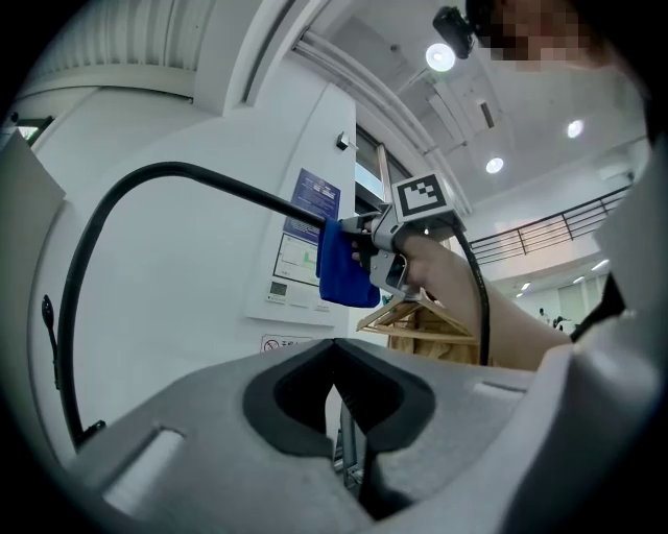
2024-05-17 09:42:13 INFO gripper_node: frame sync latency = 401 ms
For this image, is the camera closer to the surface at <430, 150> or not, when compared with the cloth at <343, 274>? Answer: no
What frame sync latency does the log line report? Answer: 401 ms
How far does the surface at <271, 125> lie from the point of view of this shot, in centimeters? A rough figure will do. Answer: 82cm
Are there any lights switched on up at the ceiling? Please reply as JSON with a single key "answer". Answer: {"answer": "yes"}
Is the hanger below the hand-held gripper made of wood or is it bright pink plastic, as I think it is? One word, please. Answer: Wood
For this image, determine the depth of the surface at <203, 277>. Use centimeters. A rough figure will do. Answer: 49cm
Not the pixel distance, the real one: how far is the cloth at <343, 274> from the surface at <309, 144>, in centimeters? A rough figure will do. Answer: 113cm
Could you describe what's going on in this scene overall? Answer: Someone is reaching out with a hand-held gripper that has a black-and-white square marker on it, next to a piece of blue fabric. Around them is a bright white indoor space with posters on the wall, a curved black bar and an upper level with a railing. The jaws of another gripper fill the bottom of the view.
